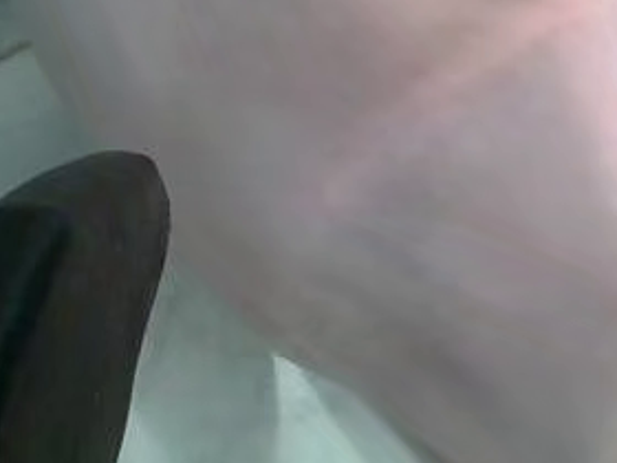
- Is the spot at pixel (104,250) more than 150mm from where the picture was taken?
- no
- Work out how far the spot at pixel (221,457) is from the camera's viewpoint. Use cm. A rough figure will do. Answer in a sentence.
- From the lens, the spot at pixel (221,457) is about 70cm away.
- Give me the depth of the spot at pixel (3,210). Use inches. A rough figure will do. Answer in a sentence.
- The estimated depth of the spot at pixel (3,210) from the camera is 3in.
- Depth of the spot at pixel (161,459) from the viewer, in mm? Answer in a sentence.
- The spot at pixel (161,459) appears at a camera distance of 692mm.
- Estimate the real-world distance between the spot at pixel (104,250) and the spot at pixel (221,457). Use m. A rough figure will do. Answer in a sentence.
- A string stretched from the spot at pixel (104,250) to the spot at pixel (221,457) would measure 0.64m.
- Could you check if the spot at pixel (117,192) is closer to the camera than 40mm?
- no
